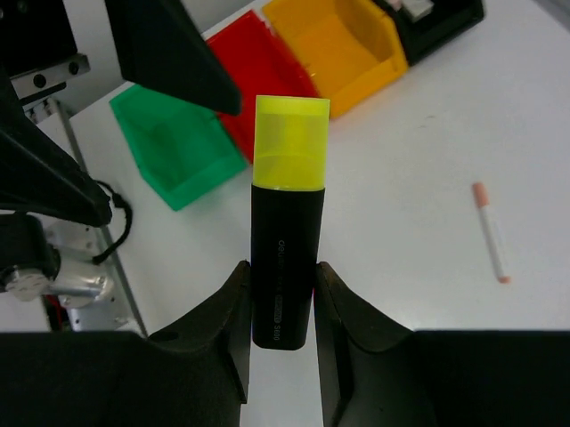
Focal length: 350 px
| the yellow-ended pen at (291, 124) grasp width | 0.026 metres |
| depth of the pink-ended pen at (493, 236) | 0.413 metres |
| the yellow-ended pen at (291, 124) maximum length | 0.102 metres |
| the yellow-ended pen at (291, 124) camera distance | 0.122 metres |
